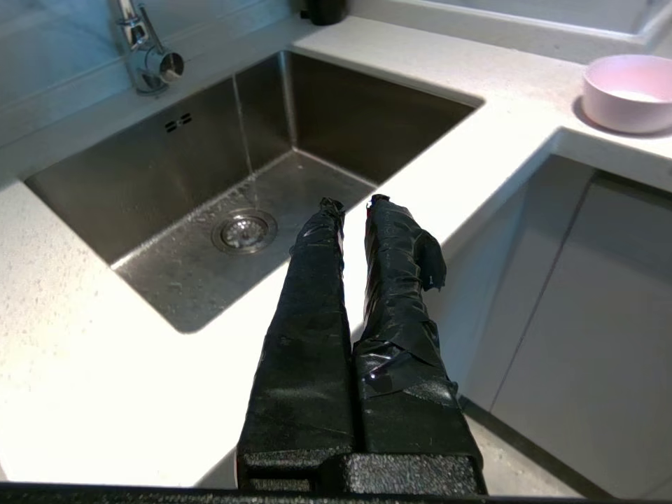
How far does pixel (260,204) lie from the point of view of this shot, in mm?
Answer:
Roughly 810 mm from the viewpoint.
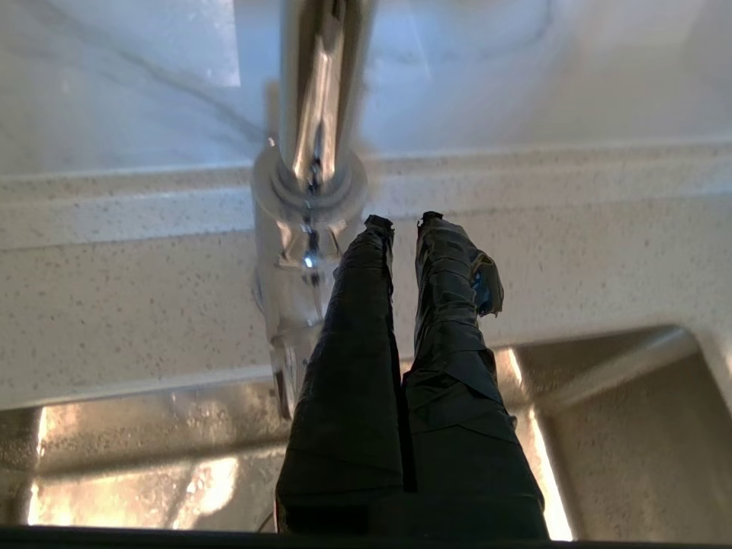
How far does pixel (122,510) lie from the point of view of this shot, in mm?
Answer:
Roughly 384 mm from the viewpoint.
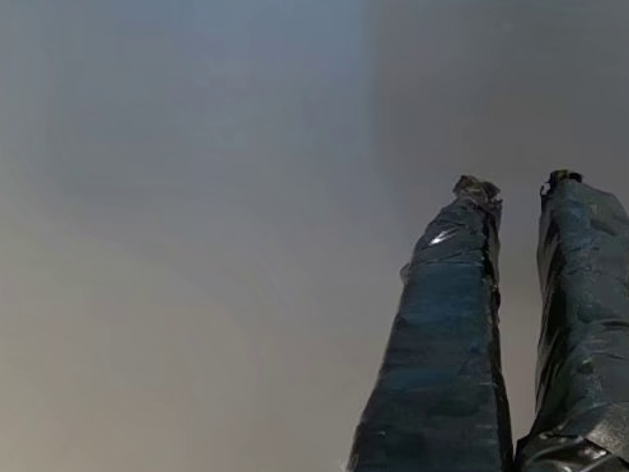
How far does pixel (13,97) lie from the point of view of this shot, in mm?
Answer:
Roughly 203 mm from the viewpoint.
